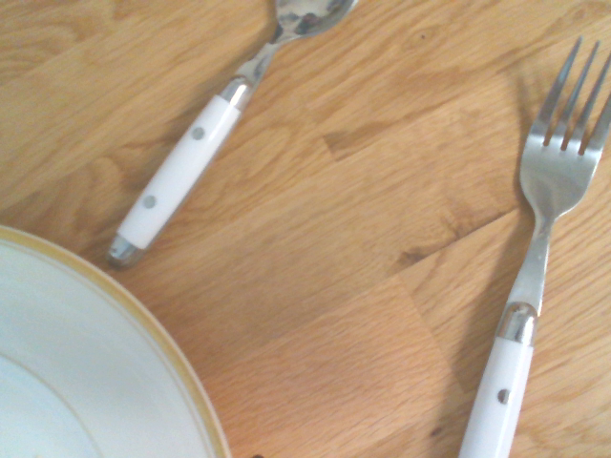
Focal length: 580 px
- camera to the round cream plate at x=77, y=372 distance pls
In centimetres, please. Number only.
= 21.0
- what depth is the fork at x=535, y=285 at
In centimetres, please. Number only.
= 21.1
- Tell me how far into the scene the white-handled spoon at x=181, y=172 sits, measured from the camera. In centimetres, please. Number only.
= 21.9
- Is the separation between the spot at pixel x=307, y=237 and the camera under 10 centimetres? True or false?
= false
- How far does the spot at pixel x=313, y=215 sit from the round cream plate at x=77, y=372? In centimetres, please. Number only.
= 10.4
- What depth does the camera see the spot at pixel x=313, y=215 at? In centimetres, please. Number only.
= 22.9
